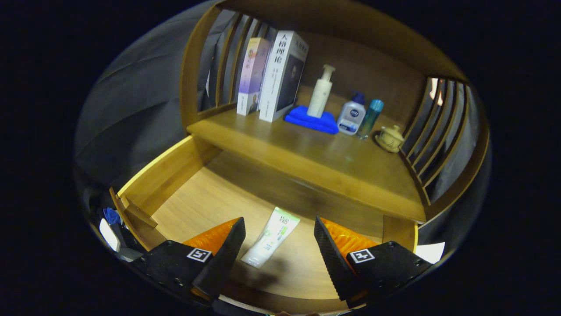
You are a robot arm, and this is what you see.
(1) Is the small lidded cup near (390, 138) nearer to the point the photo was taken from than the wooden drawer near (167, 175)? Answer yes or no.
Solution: No.
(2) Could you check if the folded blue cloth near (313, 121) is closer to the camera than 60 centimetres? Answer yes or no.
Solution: Yes.
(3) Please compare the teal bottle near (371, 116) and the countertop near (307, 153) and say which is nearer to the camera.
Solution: The countertop, I think.
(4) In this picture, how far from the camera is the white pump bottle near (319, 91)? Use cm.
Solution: Its depth is about 32.4 centimetres.
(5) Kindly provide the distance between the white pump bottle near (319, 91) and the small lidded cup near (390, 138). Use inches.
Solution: Around 9.8 inches.
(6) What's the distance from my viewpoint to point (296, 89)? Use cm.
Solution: About 36.9 centimetres from the camera.
